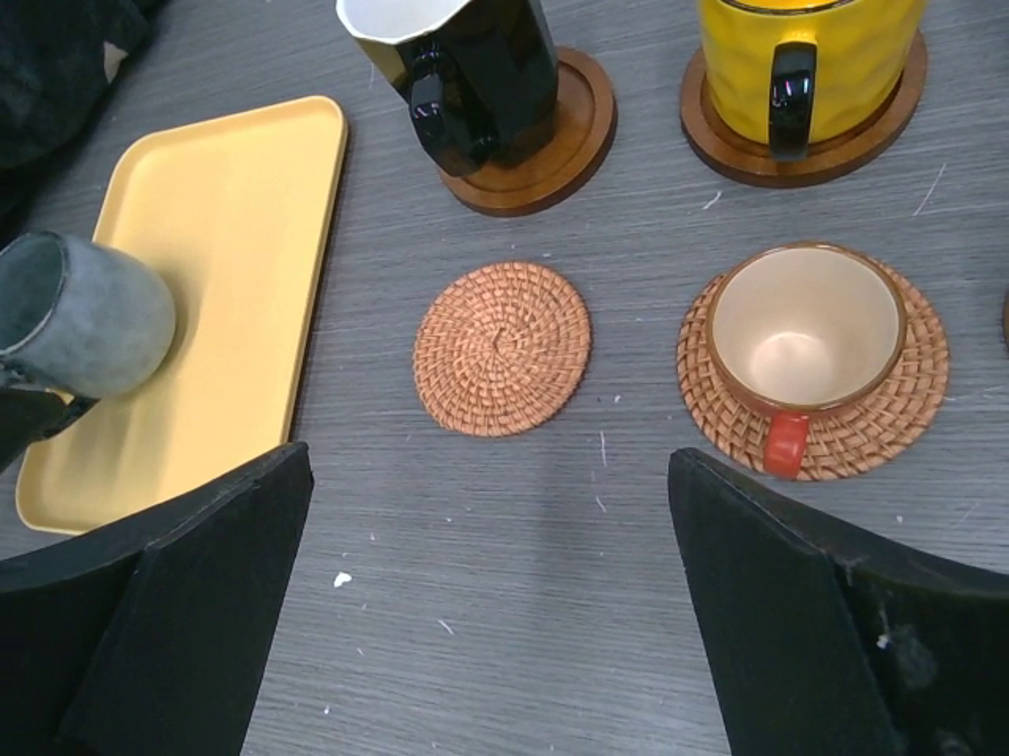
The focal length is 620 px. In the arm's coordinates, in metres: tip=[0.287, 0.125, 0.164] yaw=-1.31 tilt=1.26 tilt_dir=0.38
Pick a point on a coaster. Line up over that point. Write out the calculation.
Coaster: pixel (502, 345)
Going straight down, the gripper lands at: (615, 534)
Gap right in the picture ≈ -0.050 m
Gap up in the picture ≈ 0.098 m
Picture right, in the arm's axes = (cos(yaw), sin(yaw)) = (cos(-1.31), sin(-1.31)) = (0.258, -0.966)
Picture up, in the arm's axes = (-sin(yaw), cos(yaw)) = (0.966, 0.258)
Move = gap right * picture right + gap up * picture up = -0.050 * (0.258, -0.966) + 0.098 * (0.966, 0.258) = (0.082, 0.074) m
New position = tip + move = (0.287, 0.125) + (0.082, 0.074) = (0.369, 0.199) m
Length of the move = sqrt(0.082^2 + 0.074^2) = 0.110 m
Lined up to begin with (within 0.02 m)? 0.110 >= 0.02, so no
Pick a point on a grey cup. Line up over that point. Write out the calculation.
Grey cup: pixel (85, 311)
Going straight down, the gripper lands at: (615, 534)
Gap right in the picture ≈ -0.279 m
Gap up in the picture ≈ 0.130 m
Picture right, in the arm's axes = (cos(yaw), sin(yaw)) = (cos(-1.31), sin(-1.31)) = (0.258, -0.966)
Picture up, in the arm's axes = (-sin(yaw), cos(yaw)) = (0.966, 0.258)
Move = gap right * picture right + gap up * picture up = -0.279 * (0.258, -0.966) + 0.130 * (0.966, 0.258) = (0.054, 0.303) m
New position = tip + move = (0.287, 0.125) + (0.054, 0.303) = (0.341, 0.428) m
Length of the move = sqrt(0.054^2 + 0.303^2) = 0.308 m
Lined up to begin with (within 0.02 m)? 0.308 >= 0.02, so no
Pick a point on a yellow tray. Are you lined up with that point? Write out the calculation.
Yellow tray: pixel (223, 203)
Going straight down, the gripper lands at: (615, 534)
Gap right in the picture ≈ -0.263 m
Gap up in the picture ≈ 0.245 m
Picture right, in the arm's axes = (cos(yaw), sin(yaw)) = (cos(-1.31), sin(-1.31)) = (0.258, -0.966)
Picture up, in the arm's axes = (-sin(yaw), cos(yaw)) = (0.966, 0.258)
Move = gap right * picture right + gap up * picture up = -0.263 * (0.258, -0.966) + 0.245 * (0.966, 0.258) = (0.169, 0.317) m
New position = tip + move = (0.287, 0.125) + (0.169, 0.317) = (0.456, 0.442) m
Length of the move = sqrt(0.169^2 + 0.317^2) = 0.359 m
Lined up (within 0.02 m)? 0.359 >= 0.02, so no
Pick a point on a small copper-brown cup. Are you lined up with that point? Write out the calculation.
Small copper-brown cup: pixel (807, 318)
Going straight down, the gripper lands at: (615, 534)
Gap right in the picture ≈ 0.091 m
Gap up in the picture ≈ 0.076 m
Picture right, in the arm's axes = (cos(yaw), sin(yaw)) = (cos(-1.31), sin(-1.31)) = (0.258, -0.966)
Picture up, in the arm's axes = (-sin(yaw), cos(yaw)) = (0.966, 0.258)
Move = gap right * picture right + gap up * picture up = 0.091 * (0.258, -0.966) + 0.076 * (0.966, 0.258) = (0.097, -0.068) m
New position = tip + move = (0.287, 0.125) + (0.097, -0.068) = (0.384, 0.057) m
Length of the move = sqrt(0.097^2 + (-0.068)^2) = 0.118 m
Lined up (within 0.02 m)? 0.118 >= 0.02, so no
